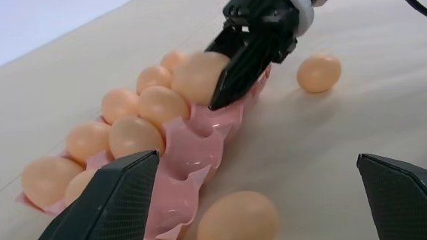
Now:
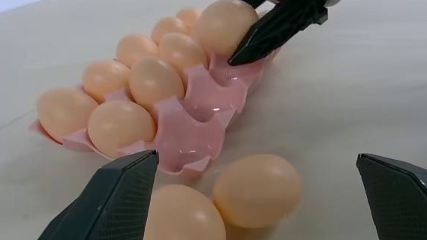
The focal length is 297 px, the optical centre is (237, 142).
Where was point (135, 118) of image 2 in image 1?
hidden
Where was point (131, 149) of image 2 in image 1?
hidden
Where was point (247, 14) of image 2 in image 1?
[217, 63]
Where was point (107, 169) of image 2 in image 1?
on the gripper
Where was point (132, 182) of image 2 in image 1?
on the gripper
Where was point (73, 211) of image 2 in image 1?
on the gripper
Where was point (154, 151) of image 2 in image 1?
on the gripper
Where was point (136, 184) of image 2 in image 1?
on the gripper
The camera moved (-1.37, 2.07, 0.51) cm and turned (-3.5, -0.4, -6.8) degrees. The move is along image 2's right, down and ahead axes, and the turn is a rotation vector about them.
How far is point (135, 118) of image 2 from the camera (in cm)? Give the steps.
Match in image 1: hidden, so can't triangulate
Depth ≈ 19.2 cm
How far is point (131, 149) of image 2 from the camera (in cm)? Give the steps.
Match in image 1: hidden, so can't triangulate
Depth ≈ 18.8 cm
